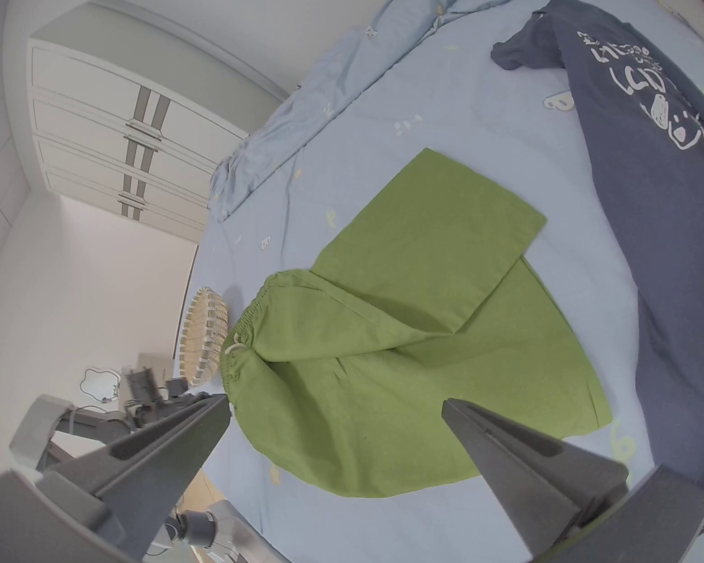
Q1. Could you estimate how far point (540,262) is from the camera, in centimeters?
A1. Roughly 17.4 centimeters.

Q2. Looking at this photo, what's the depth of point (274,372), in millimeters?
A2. It's roughly 323 millimeters from the lens.

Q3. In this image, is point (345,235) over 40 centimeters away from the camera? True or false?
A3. False

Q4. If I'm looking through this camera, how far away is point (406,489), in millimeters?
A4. 177 millimeters or so.

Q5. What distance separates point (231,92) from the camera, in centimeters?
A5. Depth: 102.7 centimeters.

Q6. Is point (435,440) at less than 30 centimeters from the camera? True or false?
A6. True

